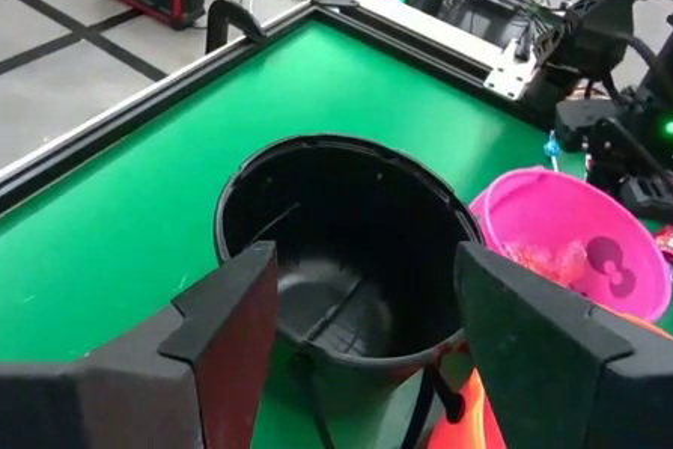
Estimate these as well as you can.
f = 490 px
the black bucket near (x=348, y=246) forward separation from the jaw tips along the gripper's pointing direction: 0.283 metres
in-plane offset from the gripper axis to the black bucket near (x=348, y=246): 0.006 metres right, then 0.142 metres down
